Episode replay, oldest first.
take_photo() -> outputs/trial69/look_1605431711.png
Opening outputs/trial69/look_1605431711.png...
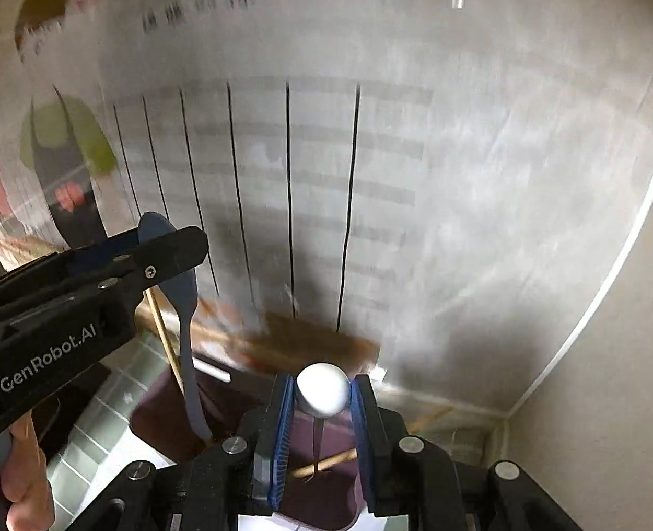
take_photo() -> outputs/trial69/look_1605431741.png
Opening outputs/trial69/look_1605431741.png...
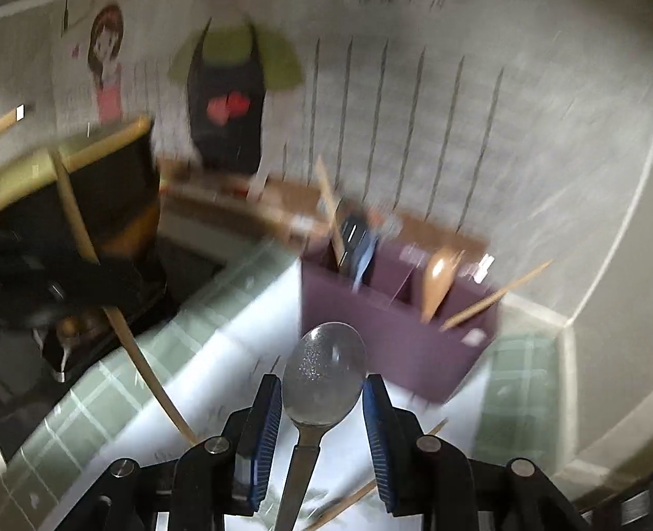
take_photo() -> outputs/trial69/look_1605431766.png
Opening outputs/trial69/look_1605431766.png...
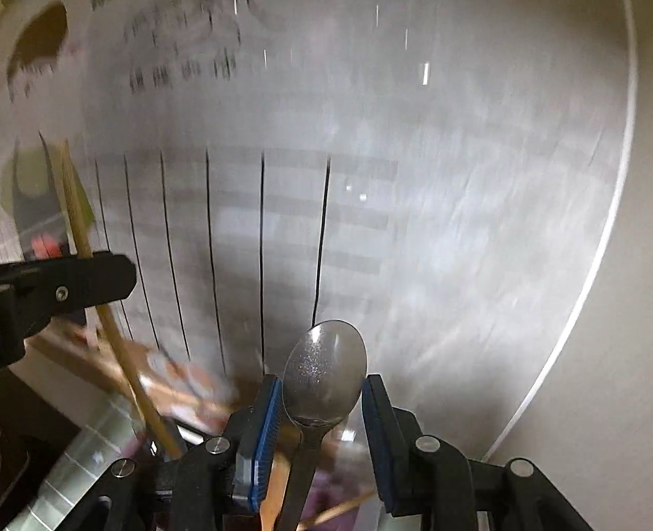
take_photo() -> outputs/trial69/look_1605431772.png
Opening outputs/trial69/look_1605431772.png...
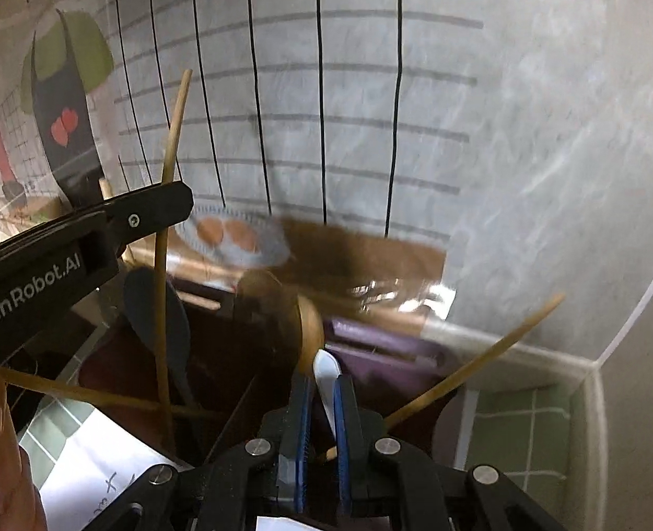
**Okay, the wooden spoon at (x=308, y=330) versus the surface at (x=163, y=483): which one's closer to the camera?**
the surface at (x=163, y=483)

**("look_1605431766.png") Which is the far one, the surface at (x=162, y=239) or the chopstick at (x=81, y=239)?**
the surface at (x=162, y=239)

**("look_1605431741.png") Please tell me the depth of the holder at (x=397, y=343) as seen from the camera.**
27.3 centimetres

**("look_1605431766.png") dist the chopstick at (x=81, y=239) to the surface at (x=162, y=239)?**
13.7 centimetres

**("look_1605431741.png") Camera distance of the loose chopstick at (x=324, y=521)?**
19.4 centimetres

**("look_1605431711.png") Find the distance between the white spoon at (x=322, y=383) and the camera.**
10.9 centimetres

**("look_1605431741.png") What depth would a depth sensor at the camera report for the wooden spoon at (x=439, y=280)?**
29.3 centimetres

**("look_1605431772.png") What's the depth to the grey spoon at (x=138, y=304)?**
14.3 centimetres

